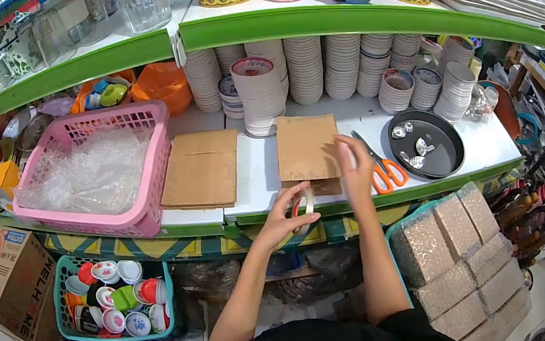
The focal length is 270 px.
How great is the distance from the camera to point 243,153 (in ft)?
2.106

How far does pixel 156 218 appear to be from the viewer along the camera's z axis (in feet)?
1.673

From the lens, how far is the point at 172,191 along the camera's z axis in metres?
0.539

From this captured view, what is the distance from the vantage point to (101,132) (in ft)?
1.978

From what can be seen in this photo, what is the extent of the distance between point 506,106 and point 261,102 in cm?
117.1

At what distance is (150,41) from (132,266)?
0.764m

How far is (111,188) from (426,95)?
31.02 inches

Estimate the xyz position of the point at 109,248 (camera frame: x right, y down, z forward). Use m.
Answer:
(-0.533, 0.276, 0.740)

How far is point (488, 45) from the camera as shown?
184.5 centimetres

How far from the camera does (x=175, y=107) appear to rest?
25.44 inches

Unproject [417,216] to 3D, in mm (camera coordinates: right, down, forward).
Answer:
(312, 108, 513)

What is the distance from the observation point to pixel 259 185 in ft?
1.918

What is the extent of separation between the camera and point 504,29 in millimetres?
305

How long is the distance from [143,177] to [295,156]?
29.4 cm

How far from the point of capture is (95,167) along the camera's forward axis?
0.511m

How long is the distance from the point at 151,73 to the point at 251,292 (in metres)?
0.631

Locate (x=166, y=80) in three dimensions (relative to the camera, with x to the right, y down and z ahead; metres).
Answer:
(-0.309, -0.256, 0.697)
